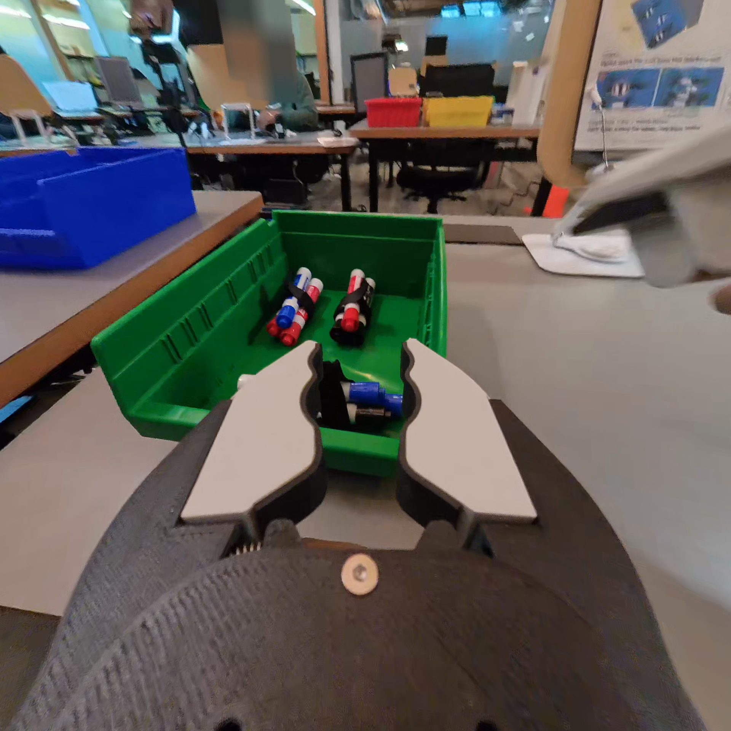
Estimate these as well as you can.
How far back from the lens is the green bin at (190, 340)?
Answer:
about 10.2 inches
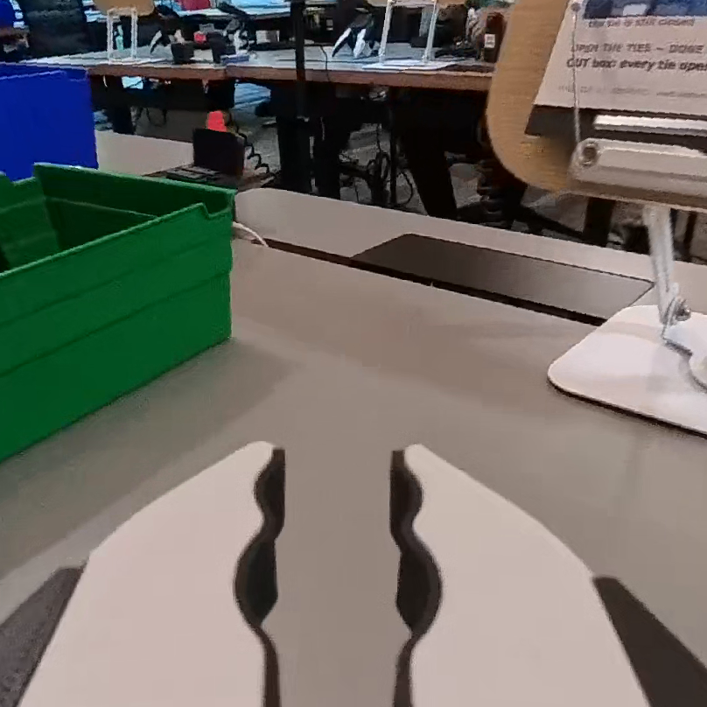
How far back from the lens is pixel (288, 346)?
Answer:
about 20.5 inches
